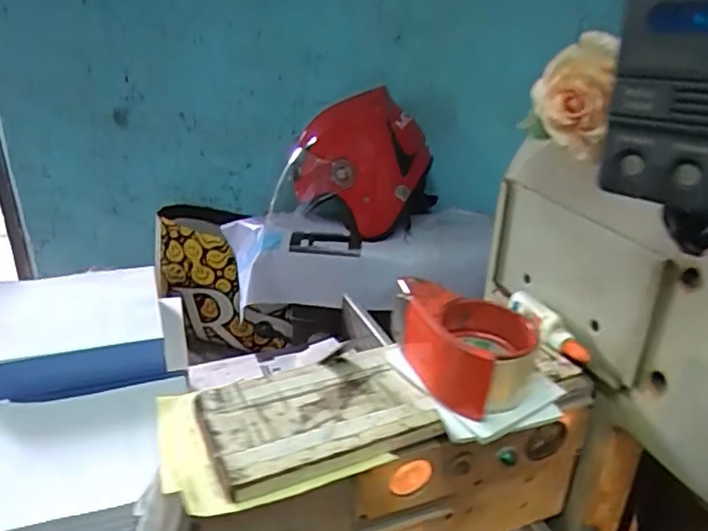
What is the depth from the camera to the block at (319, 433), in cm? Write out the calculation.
Edges: (216, 470), (431, 399)
Actual span parallel to the image plane ≈ 18.0 cm
Apparent span = √((431 - 216)² + (470 - 399)²) = 226 px
Focal length ≈ 610 px
Distance from the camera = focal length · actual span / apparent span = 610 · 18.0 / 226 = 48.6 cm
